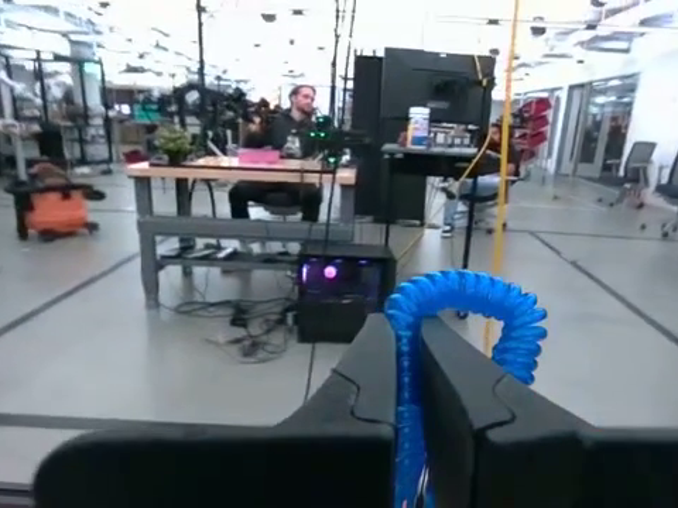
Prompt: Next: the spot at pixel 595,116 or the spot at pixel 263,155, which is closer to the camera?
Response: the spot at pixel 263,155

